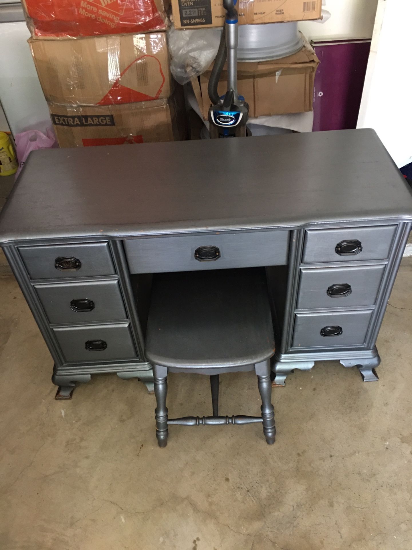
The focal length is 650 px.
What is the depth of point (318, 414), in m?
2.424
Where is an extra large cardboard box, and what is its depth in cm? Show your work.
Location: (103, 69)
Edge pixels: (37, 69), (169, 68)
Size in the image = sqrt((169 - 37)^2 + (69 - 68)^2) = 132 px
True size ≈ 52.5 cm
Distance = focal length * true size / size in the image = 650 * 52.5 / 132 = 258.5 cm
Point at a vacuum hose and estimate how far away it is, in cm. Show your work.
Location: (217, 69)
Edge pixels: (211, 103), (225, 26)
Size in the image = sqrt((225 - 211)^2 + (103 - 26)^2) = 78 px
True size ≈ 30.1 cm
Distance = focal length * true size / size in the image = 650 * 30.1 / 78 = 250.8 cm
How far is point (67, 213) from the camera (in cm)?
207.8
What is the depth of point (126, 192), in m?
2.148
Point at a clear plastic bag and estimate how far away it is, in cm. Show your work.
Location: (192, 51)
Edge pixels: (173, 75), (211, 28)
Size in the image = sqrt((211 - 173)^2 + (75 - 28)^2) = 60 px
True size ≈ 24.4 cm
Distance = focal length * true size / size in the image = 650 * 24.4 / 60 = 264.3 cm
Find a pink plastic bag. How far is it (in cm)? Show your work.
Location: (32, 143)
Edge pixels: (16, 154), (52, 131)
Size in the image = sqrt((52 - 16)^2 + (154 - 131)^2) = 43 px
True size ≈ 20.8 cm
Distance = focal length * true size / size in the image = 650 * 20.8 / 43 = 314.4 cm
